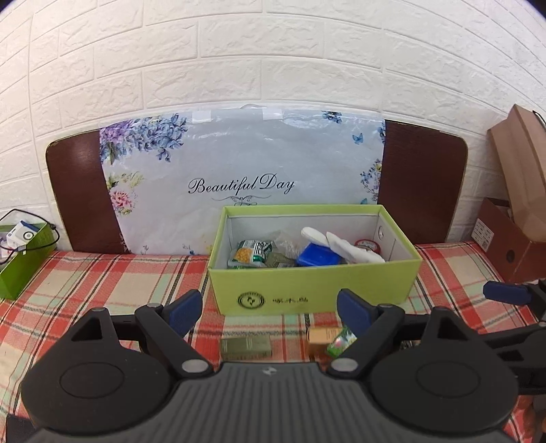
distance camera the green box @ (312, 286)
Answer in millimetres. Maybe 308 millimetres.
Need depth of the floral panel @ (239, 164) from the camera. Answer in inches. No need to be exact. Its depth is about 15 inches.
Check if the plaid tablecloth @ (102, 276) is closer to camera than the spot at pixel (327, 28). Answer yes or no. No
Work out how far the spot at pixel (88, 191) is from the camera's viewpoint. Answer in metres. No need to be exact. Roughly 0.39 metres.
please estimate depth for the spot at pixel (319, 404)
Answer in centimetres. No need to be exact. I'd say 5 centimetres.
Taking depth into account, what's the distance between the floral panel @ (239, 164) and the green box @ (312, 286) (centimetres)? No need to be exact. Roughly 22 centimetres.
